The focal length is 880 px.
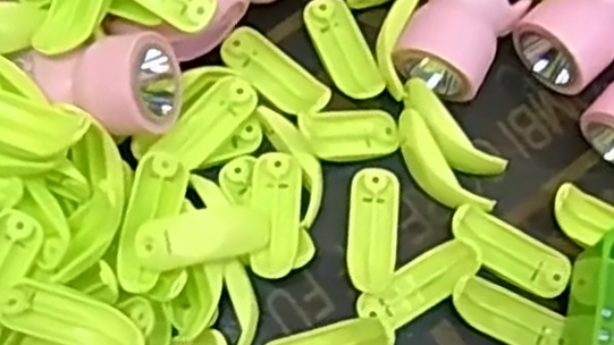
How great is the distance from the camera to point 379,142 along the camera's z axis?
0.957 ft

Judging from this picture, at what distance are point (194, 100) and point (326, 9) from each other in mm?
56

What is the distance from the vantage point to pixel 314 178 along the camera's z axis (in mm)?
278

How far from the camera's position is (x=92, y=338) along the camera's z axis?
25.6 centimetres

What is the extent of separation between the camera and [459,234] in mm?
274

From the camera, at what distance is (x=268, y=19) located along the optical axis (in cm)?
30.2

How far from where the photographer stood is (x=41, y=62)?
261 mm

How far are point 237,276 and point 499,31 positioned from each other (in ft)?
0.380

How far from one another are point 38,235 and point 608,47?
0.614 feet

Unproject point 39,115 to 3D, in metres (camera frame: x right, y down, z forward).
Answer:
(-0.076, -0.016, 0.249)

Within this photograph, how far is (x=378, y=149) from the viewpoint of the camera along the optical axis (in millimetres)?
291

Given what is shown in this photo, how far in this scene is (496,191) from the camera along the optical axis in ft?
0.963

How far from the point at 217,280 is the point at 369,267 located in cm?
4.9

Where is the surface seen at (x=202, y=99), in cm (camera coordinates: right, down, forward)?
(-3.4, -2.3, 28.2)

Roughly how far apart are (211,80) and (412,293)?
0.094 m

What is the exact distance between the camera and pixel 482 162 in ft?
0.939

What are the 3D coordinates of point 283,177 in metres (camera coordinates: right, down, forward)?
(-0.008, 0.002, 0.278)

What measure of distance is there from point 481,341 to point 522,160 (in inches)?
2.46
